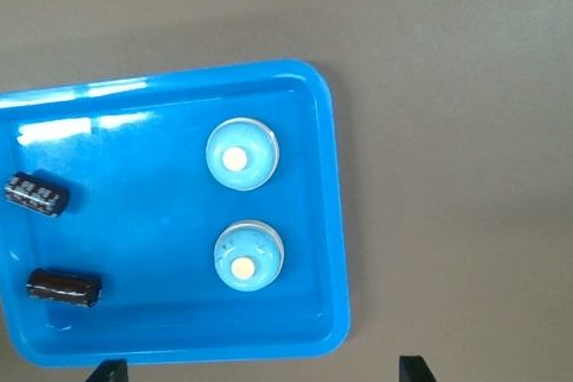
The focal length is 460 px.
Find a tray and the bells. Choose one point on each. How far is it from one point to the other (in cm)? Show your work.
Tray: at (333, 208), depth ≈ 38.7 cm
Bells: at (238, 156), depth ≈ 37.4 cm
Difference in the image plane ≈ 8.9 cm
Depth difference = 38.7 − 37.4 = 1.3 cm
Distance = √(difference in the image plane² + depth difference²) = √(8.9² + 1.3²) = 9.0 cm
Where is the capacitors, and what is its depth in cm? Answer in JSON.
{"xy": [65, 288], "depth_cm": 42.5}
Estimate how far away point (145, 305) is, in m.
0.46
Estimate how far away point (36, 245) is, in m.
0.45
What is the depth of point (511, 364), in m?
0.44
